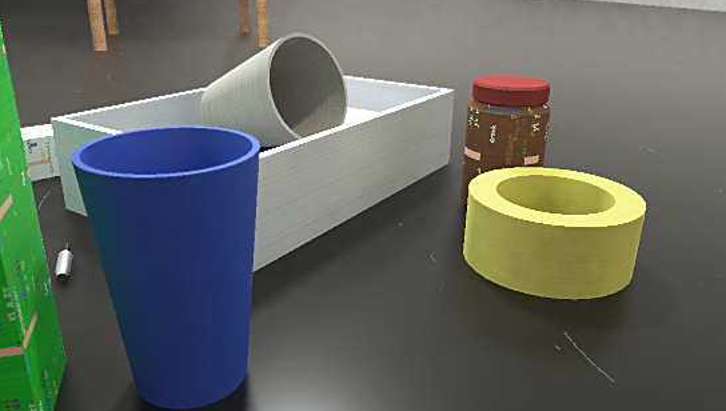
- Who's farther from the camera here, the cup near (176,254) or the jar near (505,126)?
= jar
- distance from camera to the surface at (425,235)? Report lengths in mm.
= 452
- closest to cam between the surface at (347,375) and the surface at (523,186)?
= surface at (347,375)
